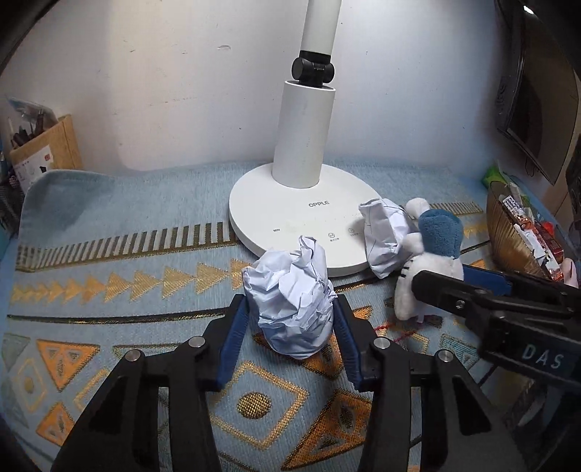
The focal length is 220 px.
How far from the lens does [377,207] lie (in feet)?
0.478

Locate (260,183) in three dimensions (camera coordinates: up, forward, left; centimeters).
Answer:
(5.7, 21.2, 2.7)

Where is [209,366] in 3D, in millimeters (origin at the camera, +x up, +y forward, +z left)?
(-43, 66, 27)

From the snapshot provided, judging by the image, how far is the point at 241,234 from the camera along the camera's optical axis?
6.62 inches

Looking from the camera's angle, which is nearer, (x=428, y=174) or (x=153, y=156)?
(x=153, y=156)

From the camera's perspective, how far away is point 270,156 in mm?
272

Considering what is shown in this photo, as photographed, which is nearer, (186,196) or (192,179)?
(186,196)

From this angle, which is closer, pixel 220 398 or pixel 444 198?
pixel 220 398

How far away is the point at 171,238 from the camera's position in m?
0.174

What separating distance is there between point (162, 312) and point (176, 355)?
0.079 m

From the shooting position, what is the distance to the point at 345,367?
0.271ft

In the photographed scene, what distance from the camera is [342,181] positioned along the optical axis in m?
0.234

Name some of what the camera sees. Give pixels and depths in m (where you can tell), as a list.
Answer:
- cardboard box (43, 153)
- crumpled white paper ball (290, 297): 0.098 m
- white OPPLE desk lamp (301, 217): 0.184 m
- patterned blue mat (108, 254): 0.152 m

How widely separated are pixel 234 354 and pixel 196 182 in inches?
8.07

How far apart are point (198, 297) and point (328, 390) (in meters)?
0.104

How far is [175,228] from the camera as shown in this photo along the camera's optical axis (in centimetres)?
18.2

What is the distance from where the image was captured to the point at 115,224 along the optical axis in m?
0.177

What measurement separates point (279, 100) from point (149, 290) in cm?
23.4
